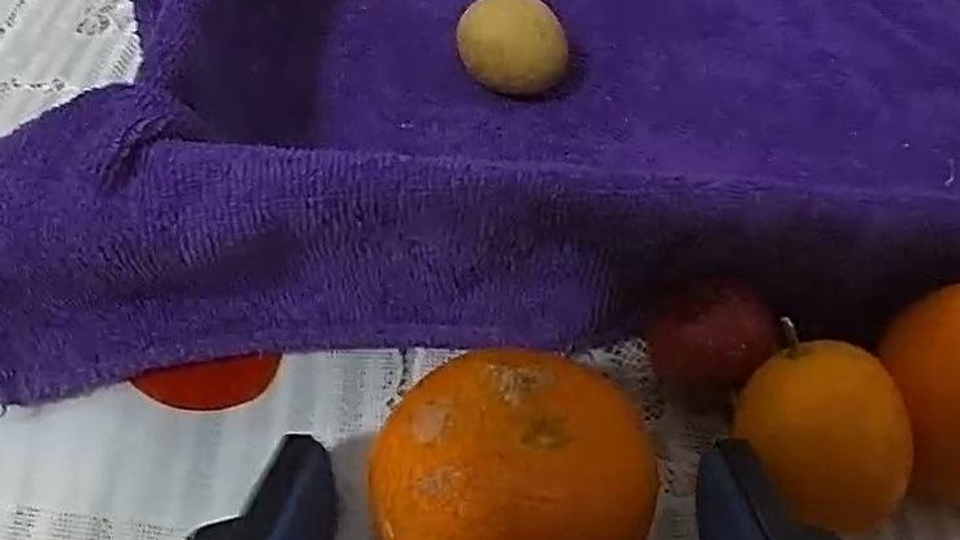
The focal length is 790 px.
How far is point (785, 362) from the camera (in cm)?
12.2
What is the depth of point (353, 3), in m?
0.200
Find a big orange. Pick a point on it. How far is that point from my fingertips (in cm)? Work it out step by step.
Where the fingertips would meet: pixel (516, 459), depth ~ 13.1 cm
Big orange: pixel (513, 485), depth ~ 9.9 cm
Ahead = object depth - fingertip depth = 9.9 - 13.1 = -3.2 cm
Right of the fingertips ~ 0.0 cm
Down from the fingertips ~ -0.5 cm
Straight-line distance = sqrt(ahead**2 + right**2 + down**2) = sqrt((-3.2)**2 + 0.0**2 + (-0.5)**2) = 3.2 cm
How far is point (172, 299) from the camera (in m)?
0.123
